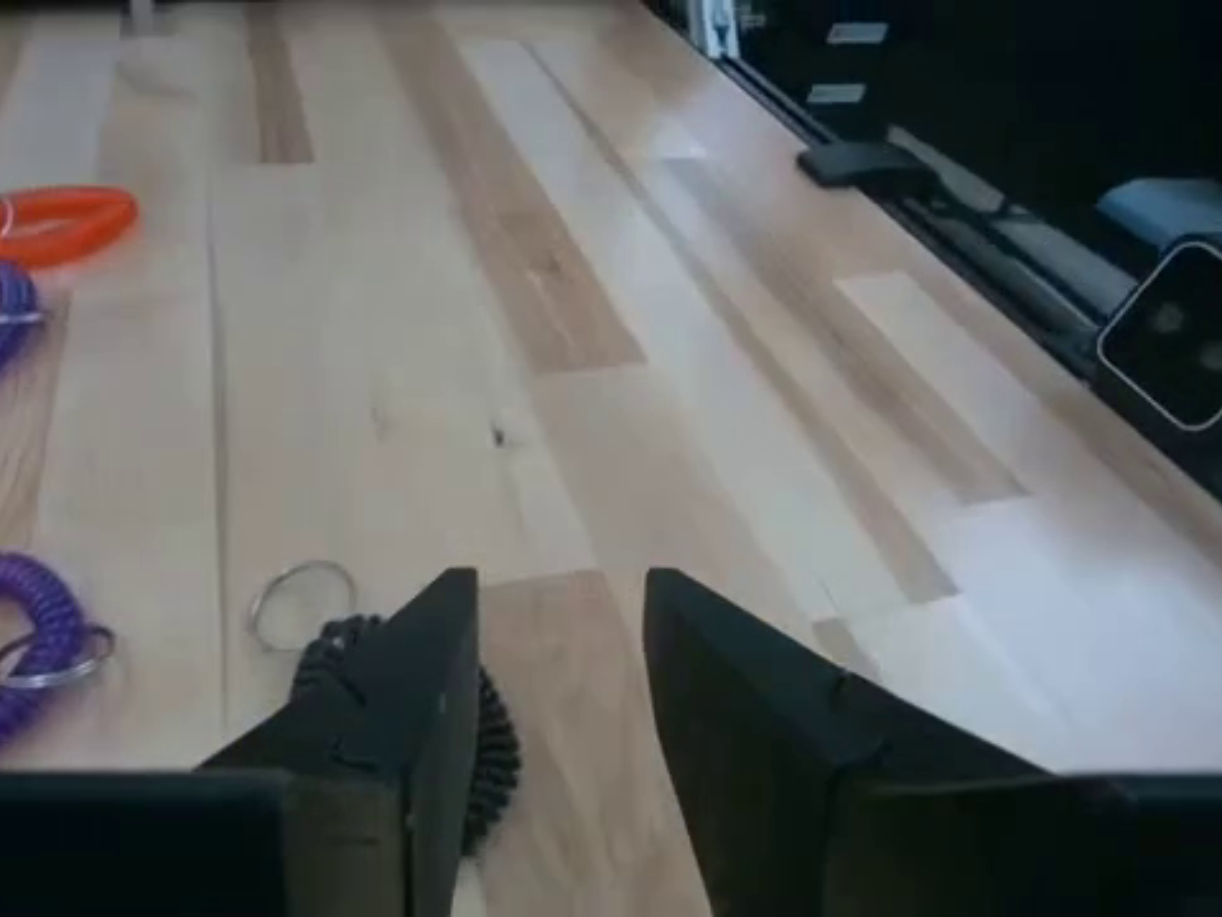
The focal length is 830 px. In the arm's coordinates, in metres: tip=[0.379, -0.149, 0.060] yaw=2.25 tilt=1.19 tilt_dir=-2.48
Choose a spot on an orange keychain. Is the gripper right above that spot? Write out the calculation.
Orange keychain: pixel (75, 217)
Spot straight below the gripper: (537, 848)
Gap right in the image ≈ -0.163 m
Gap up in the image ≈ 0.219 m
Image right, in the arm's axes = (cos(yaw), sin(yaw)) = (cos(2.25), sin(2.25)) = (-0.628, 0.778)
Image up, in the arm's axes = (-sin(yaw), cos(yaw)) = (-0.778, -0.628)
Move = gap right * image right + gap up * image up = -0.163 * (-0.628, 0.778) + 0.219 * (-0.778, -0.628) = (-0.068, -0.264) m
Goal = tip + move = (0.379, -0.149) + (-0.068, -0.264) = (0.311, -0.413) m
Distance to move = sqrt((-0.068)^2 + (-0.264)^2) = 0.273 m
Lined up (within 0.02 m)? 0.273 >= 0.02, so no
